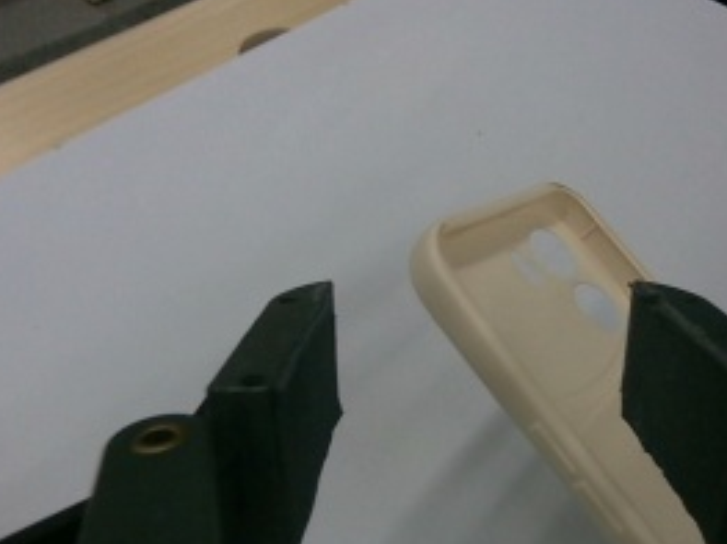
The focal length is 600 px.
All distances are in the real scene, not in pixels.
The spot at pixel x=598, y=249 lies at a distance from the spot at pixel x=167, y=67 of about 319mm.
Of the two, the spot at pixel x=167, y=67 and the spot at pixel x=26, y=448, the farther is the spot at pixel x=167, y=67.
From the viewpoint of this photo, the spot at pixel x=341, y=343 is 258mm away.
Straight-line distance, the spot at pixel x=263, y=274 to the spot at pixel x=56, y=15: 1599mm.
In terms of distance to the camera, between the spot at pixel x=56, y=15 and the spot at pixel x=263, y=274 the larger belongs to the spot at pixel x=56, y=15.
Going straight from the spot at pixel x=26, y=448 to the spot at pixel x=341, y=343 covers 123mm.
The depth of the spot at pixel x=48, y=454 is 235mm.
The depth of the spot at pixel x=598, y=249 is 185mm.
